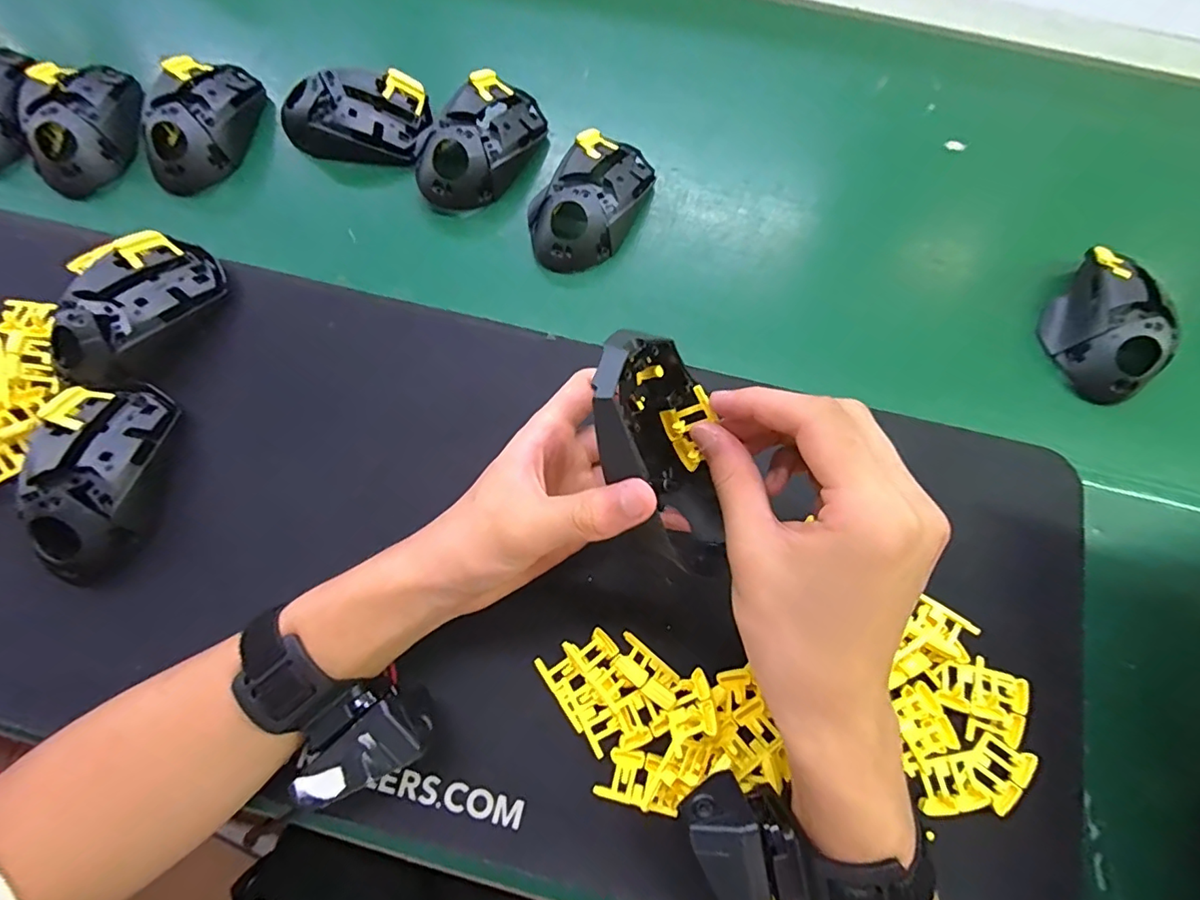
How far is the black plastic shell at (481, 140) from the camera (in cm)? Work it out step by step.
Endpoints: (519, 89), (434, 207)
Actual size ~ 11.0 cm
Size in the image = sqrt((519 - 434)**2 + (207 - 89)**2) = 145 px
Focal length ~ 530 px
Distance from the camera = focal length * actual size / size in the image = 530 * 11.0 / 145 = 40.2 cm
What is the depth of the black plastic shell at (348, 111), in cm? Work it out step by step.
Endpoints: (280, 115), (433, 118)
Actual size ~ 11.8 cm
Size in the image = sqrt((433 - 280)**2 + (118 - 115)**2) = 153 px
Distance from the camera = focal length * actual size / size in the image = 530 * 11.8 / 153 = 40.9 cm
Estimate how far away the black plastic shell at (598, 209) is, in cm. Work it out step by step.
Endpoints: (631, 145), (545, 269)
Actual size ~ 11.0 cm
Size in the image = sqrt((631 - 545)**2 + (269 - 145)**2) = 151 px
Distance from the camera = focal length * actual size / size in the image = 530 * 11.0 / 151 = 38.6 cm
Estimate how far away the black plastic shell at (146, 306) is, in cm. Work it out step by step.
Endpoints: (58, 372), (207, 251)
Actual size ~ 12.3 cm
Size in the image = sqrt((207 - 58)**2 + (372 - 251)**2) = 192 px
Distance from the camera = focal length * actual size / size in the image = 530 * 12.3 / 192 = 34.0 cm
